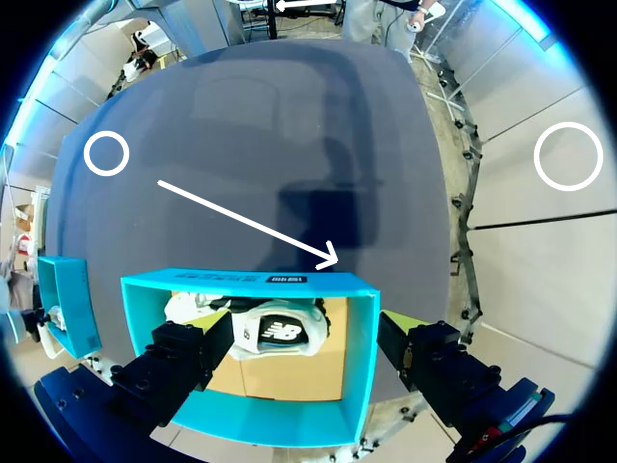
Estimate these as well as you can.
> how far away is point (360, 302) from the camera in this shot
About 27.8 cm.
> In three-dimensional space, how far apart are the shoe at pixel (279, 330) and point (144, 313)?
About 24.2 cm.
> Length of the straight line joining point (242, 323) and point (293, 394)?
About 24.4 cm.
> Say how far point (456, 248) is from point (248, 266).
About 138.8 cm.
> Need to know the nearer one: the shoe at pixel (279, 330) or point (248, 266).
The shoe at pixel (279, 330).
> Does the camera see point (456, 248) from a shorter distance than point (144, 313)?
No.
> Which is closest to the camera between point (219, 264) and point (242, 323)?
Point (242, 323).
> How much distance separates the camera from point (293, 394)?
About 33.8 cm.
